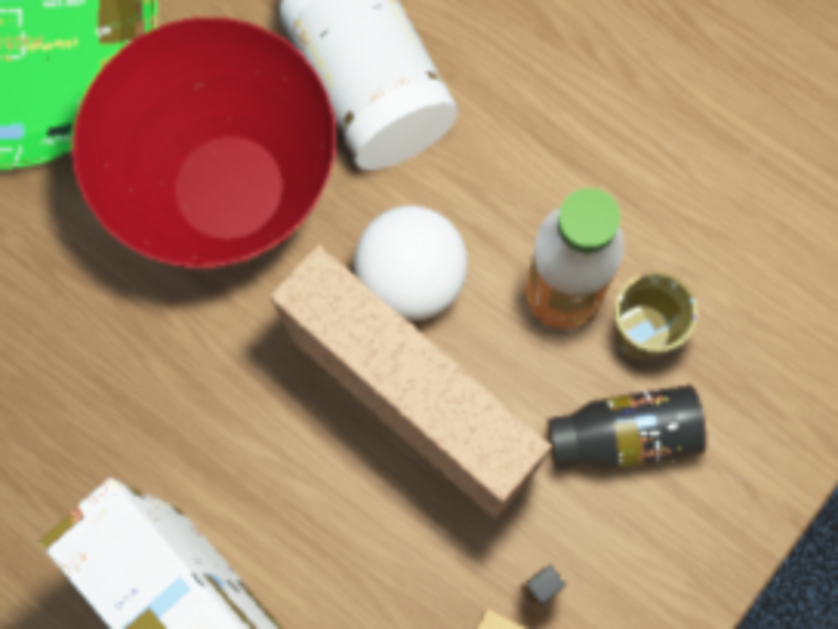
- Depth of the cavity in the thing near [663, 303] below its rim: 4.9cm
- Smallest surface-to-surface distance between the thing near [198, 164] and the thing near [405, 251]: 3.3cm
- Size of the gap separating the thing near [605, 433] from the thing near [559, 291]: 4.6cm
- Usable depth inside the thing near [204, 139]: 7.5cm
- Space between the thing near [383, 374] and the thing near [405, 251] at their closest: 0.6cm
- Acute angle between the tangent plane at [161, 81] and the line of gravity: 28°
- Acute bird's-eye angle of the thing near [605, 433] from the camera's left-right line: 9°
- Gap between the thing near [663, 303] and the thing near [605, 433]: 1.9cm
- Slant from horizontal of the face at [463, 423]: 0°
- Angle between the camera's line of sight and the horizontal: 75°
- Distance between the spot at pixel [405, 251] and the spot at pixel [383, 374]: 8.8cm
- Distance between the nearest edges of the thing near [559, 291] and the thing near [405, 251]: 3.6cm
